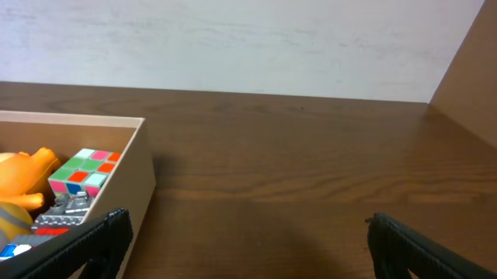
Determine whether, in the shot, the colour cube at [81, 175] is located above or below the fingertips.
In the shot, the colour cube at [81, 175] is above the fingertips.
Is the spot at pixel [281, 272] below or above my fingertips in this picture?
In the picture, the spot at pixel [281, 272] is below the fingertips.
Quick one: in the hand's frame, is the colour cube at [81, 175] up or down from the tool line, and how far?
It's 2.6 inches down in the gripper's frame.
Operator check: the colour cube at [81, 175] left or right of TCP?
Hmm, left.
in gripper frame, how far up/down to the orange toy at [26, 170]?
The gripper should go 2.3 inches down.
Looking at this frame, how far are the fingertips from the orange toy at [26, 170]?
About 10.2 inches.
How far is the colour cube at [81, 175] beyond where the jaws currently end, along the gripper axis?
About 5.5 inches.
